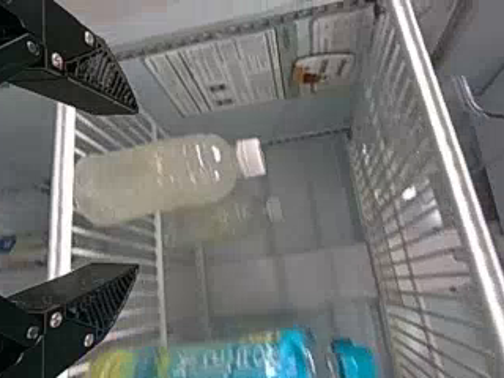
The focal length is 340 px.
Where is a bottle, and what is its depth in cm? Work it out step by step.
Position in the image: (169, 175)
Endpoints: (76, 196), (262, 155)
Apparent span = sqrt((262 - 76)^2 + (196 - 155)^2) = 190 px
Physical span ≈ 15.4 cm
Distance from the camera = focal length * physical span / apparent span = 340 * 15.4 / 190 = 27.6 cm
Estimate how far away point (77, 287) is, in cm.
13.8
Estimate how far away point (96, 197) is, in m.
0.273
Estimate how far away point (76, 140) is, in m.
0.291
